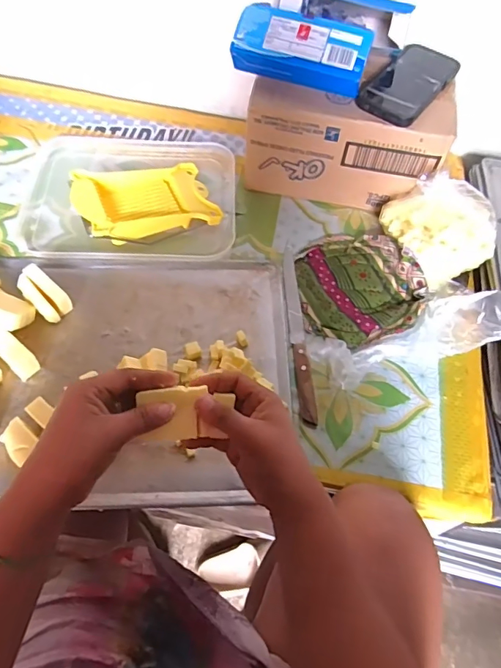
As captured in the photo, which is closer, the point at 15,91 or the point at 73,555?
the point at 73,555

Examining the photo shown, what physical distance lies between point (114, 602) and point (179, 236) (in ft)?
1.557

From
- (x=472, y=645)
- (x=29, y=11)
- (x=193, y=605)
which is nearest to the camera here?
(x=193, y=605)

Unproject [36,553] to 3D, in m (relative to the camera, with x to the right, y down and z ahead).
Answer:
(-0.154, 0.158, 0.326)

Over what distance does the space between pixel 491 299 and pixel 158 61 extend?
2.242 feet

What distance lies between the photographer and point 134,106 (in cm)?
80.5

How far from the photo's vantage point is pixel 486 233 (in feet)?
2.072

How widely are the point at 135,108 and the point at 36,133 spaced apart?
0.175m

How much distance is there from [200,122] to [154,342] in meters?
0.463

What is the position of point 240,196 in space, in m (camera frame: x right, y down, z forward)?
(-0.016, -0.223, 0.730)

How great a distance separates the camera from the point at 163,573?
1.689ft

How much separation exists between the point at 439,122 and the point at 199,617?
66.0 centimetres

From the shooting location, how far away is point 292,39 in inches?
22.76

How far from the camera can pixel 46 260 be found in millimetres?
629

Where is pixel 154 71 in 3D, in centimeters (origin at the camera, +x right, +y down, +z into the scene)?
(-17.5, -47.6, 81.7)

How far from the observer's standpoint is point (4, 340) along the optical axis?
1.732ft

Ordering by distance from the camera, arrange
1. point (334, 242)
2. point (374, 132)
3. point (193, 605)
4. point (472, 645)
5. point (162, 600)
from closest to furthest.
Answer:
point (193, 605)
point (162, 600)
point (374, 132)
point (334, 242)
point (472, 645)

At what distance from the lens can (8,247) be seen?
2.101ft

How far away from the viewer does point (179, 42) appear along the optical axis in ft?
2.529

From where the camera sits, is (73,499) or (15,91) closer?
(73,499)

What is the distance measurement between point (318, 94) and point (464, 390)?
43.7cm

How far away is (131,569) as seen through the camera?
53.1cm

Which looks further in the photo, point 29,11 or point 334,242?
point 29,11
